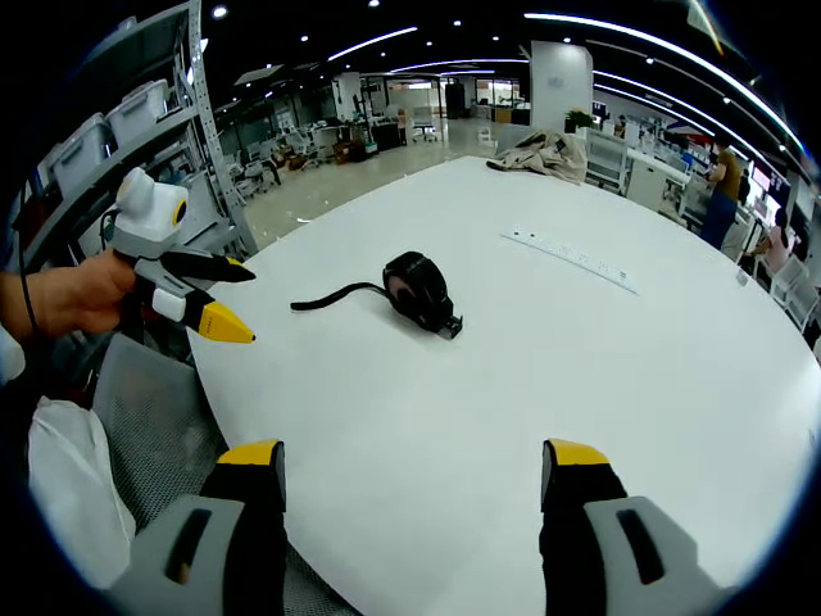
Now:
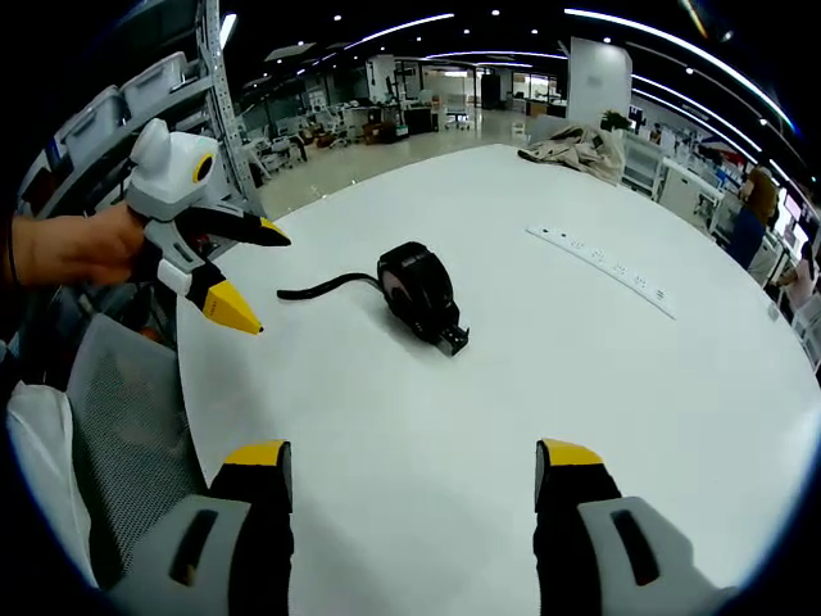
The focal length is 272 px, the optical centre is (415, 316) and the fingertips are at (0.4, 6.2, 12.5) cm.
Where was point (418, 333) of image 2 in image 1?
[422, 324]
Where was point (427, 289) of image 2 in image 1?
[428, 287]
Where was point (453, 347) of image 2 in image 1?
[452, 332]
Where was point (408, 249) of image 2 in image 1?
[408, 257]
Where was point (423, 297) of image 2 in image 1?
[425, 293]
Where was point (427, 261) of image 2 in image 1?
[425, 265]
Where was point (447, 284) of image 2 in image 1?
[442, 282]
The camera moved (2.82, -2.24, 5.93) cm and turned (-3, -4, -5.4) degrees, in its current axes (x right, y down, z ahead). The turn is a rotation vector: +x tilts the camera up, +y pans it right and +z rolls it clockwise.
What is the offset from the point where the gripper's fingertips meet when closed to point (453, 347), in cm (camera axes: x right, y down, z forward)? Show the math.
In image 1: (452, 332)
Lens distortion: small
Without the rotation = (452, 332) rotated by (3, 4, 5.4) degrees = (470, 322)
Parallax in y = 322 - 347 = -25 px
Pixels from centre = 322 - 316 = 6 px
Depth = (focal length × move down - pixels from centre × move ahead) / parallax = (272 × (-2.24) - 6 × 5.93) / (-25) = (-609.28 - 35.58) / (-25) = -644.86 / (-25) = 25.8 cm
Right of the camera = (x - centre x) × depth / focal length = (453 - 415) × 25.8 / 272 = 3.6 cm
Down from the camera = (y - centre y) × depth / focal length = (347 - 316) × 25.8 / 272 = 2.9 cm
From the fingertips = (right, down, depth) - fingertips = (3.6, 2.9, 25.8) - (0.4, 6.2, 12.5) = (3.2, -3.3, 13.3) cm
Between the fingers? no
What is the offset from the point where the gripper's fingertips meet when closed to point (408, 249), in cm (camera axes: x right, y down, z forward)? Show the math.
In image 1: (408, 257)
Lens distortion: small
Without the rotation = (408, 257) rotated by (3, 4, 5.4) degrees = (433, 242)
Parallax in x = 433 - 408 = 25 px
Pixels from centre = 433 - 415 = 18 px
Depth = (focal length × move right - pixels from centre × move ahead) / parallax = (272 × 2.82 - 18 × 5.93) / 25 = (767.04 - 106.74) / 25 = 660.3 / 25 = 26.4 cm
Right of the camera ≈ -0.7 cm
Down from the camera ≈ -6.7 cm
From the fingertips = (right, down, depth) - fingertips = (-0.7, -6.7, 26.4) - (0.4, 6.2, 12.5) = (-1.1, -12.9, 13.9) cm
Between the fingers? no
